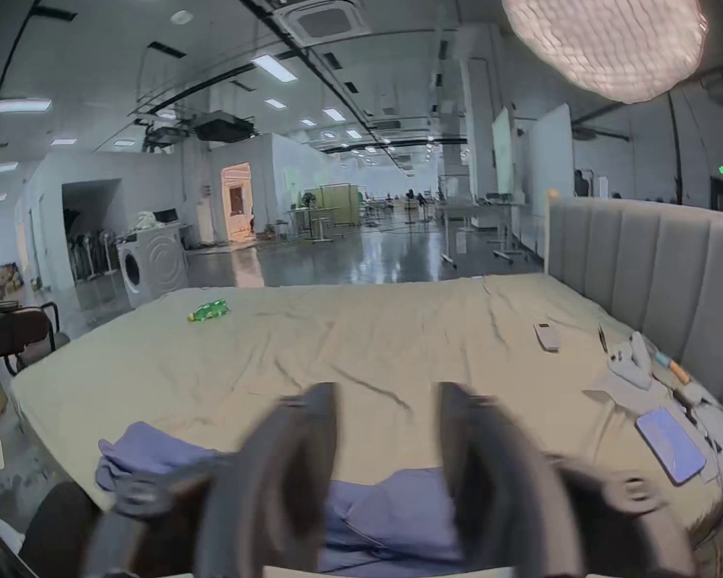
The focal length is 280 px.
The distance from the camera to the point at x=477, y=71 is 461cm.
The camera is separated from the point at x=631, y=225 by 49cm.
The distance between the lens and the point at x=257, y=326 is 88cm.
From the lens, the point at x=279, y=252 is about 551cm away.
The point at x=163, y=293 has a depth from the camera of 247cm.
The distance from the camera to the point at x=301, y=126 is 708cm.
The distance from the camera to the point at x=556, y=93 comes out to 500cm.
The direct distance between the point at x=556, y=93 and the point at x=301, y=126 works out to 749cm.
